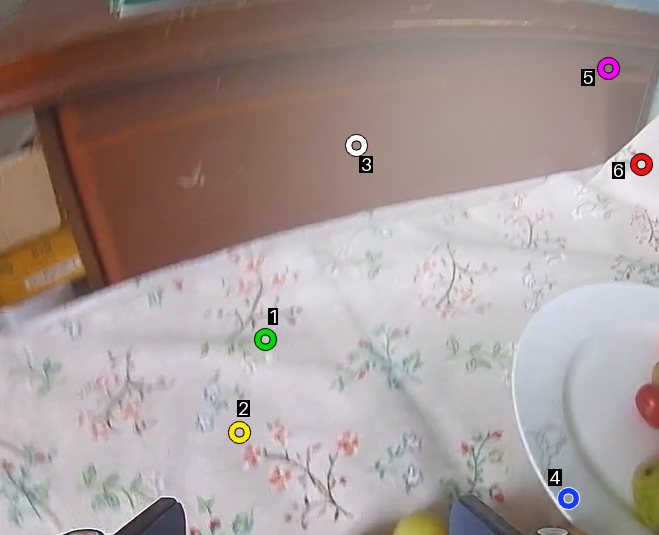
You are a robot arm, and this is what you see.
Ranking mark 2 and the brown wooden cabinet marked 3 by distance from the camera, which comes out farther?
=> The brown wooden cabinet marked 3.
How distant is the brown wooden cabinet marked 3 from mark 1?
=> 0.128m.
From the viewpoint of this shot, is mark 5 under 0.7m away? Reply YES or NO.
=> YES.
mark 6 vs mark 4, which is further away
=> Mark 6.
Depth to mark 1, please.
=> 0.295m.
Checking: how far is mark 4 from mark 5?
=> 0.316m.
